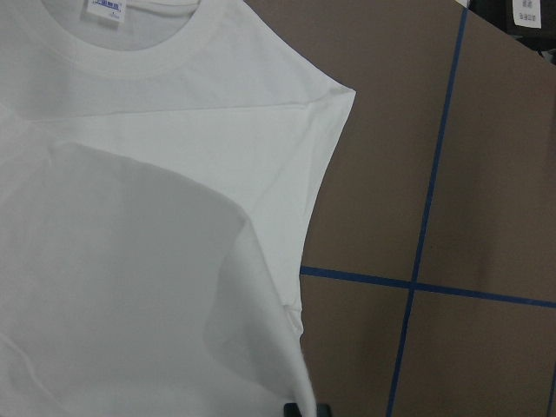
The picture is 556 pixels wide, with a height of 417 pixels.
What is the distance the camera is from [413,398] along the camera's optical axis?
1.851 feet

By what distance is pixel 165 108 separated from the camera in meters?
0.39

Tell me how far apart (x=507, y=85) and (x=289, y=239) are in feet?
1.44

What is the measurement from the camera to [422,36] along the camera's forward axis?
1.745ft

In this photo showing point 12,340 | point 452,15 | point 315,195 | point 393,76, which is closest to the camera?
point 12,340

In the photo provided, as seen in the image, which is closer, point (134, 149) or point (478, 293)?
point (134, 149)

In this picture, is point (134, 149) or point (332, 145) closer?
point (134, 149)

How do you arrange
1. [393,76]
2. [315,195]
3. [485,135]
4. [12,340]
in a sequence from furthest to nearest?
1. [485,135]
2. [393,76]
3. [315,195]
4. [12,340]

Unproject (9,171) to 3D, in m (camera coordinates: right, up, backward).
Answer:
(-0.220, 0.032, -0.328)

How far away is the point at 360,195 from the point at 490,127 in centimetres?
26.2

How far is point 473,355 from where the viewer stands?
0.62 m

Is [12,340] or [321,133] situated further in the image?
[321,133]

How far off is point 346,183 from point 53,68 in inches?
12.69

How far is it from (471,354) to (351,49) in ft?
1.58

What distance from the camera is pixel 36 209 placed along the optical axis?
1.116 ft

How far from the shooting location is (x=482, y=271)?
0.62 metres

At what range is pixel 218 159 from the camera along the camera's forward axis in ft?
1.35

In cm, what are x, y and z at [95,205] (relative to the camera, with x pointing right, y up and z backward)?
(-16.3, 0.5, -35.8)

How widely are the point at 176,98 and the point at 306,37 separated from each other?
16.7 cm

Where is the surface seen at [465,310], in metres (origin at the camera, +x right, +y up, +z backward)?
(0.280, -0.149, -0.604)

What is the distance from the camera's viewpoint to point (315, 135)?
18.25 inches

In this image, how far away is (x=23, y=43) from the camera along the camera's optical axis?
330mm

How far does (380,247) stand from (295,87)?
22.6 centimetres
